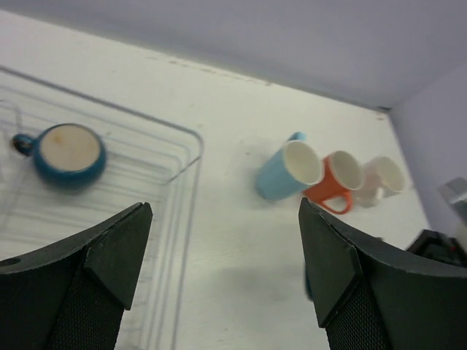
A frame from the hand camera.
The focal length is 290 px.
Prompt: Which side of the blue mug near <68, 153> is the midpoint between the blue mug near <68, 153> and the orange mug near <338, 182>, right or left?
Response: Right

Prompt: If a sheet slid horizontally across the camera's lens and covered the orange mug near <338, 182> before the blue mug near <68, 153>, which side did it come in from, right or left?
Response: Right

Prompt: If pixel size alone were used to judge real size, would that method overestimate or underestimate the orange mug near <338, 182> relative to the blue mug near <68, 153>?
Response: Underestimate

